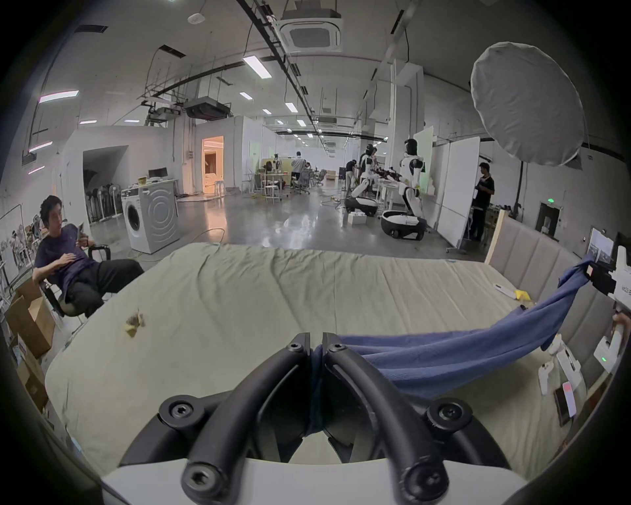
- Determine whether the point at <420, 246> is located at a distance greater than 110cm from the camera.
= yep
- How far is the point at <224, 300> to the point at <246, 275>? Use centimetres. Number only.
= 17.0
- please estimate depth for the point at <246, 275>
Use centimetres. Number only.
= 71.3
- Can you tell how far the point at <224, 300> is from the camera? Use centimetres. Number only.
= 56.0
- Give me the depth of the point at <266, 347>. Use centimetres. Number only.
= 41.8
